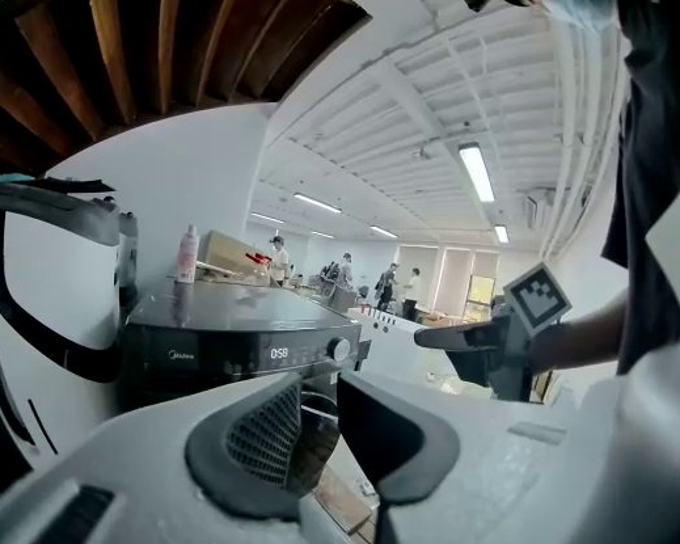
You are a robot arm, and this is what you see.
Query: What is the Euclidean distance between pixel (282, 167) and pixel (161, 151) (metres)?
Result: 2.46 meters
Query: Give the depth of pixel (227, 112) relative to the camera. (Unit: metres)
Result: 1.32 meters
Query: How far from the camera would you say pixel (159, 240) is (metres)?
Result: 1.18 meters
Query: Estimate, in the real 3D scene, the distance from pixel (227, 112) to pixel (364, 159). (Unit: metres)
Result: 1.99 meters
Query: Let me know the depth of pixel (161, 151). (Unit: metres)
Result: 1.05 meters
Query: Is pixel (468, 173) more than 4 meters from where the picture was taken? (Y/N)
Result: N
